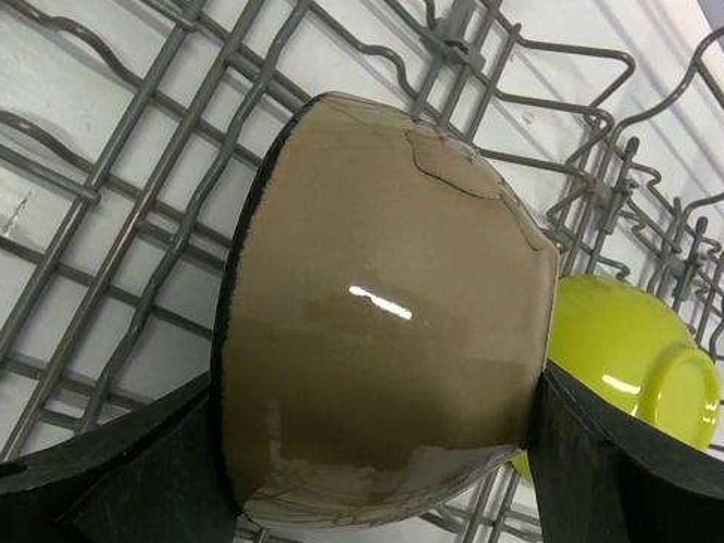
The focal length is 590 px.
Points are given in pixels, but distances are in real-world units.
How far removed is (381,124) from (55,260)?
104 millimetres

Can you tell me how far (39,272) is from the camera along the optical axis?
167mm

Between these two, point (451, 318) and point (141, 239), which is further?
point (141, 239)

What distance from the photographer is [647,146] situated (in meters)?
0.327

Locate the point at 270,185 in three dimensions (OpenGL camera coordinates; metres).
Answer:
(-0.016, 0.015, -0.108)

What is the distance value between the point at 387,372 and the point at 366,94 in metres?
0.145

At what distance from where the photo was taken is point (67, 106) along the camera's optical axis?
171 millimetres

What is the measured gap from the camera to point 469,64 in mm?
244

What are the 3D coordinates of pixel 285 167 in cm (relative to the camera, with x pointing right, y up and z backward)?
(-1.4, 1.9, -11.0)

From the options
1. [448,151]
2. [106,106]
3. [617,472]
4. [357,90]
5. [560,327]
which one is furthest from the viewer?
[560,327]

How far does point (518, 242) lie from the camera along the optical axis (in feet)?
0.400

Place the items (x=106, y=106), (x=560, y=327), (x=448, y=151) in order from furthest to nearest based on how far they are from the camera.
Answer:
1. (x=560, y=327)
2. (x=106, y=106)
3. (x=448, y=151)

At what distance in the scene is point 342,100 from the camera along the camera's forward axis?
0.415 feet

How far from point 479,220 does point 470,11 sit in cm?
16.0

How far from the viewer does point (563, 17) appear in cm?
28.3

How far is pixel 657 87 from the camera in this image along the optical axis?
33.0 centimetres

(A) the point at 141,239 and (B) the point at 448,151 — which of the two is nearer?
(B) the point at 448,151

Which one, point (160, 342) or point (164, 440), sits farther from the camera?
point (160, 342)

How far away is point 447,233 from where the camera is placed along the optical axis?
11.3cm

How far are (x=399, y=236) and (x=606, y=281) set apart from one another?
0.647ft

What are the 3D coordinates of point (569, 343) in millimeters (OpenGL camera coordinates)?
(89, -31, -244)

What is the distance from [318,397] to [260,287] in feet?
0.072

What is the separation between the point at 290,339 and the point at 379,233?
0.97 inches
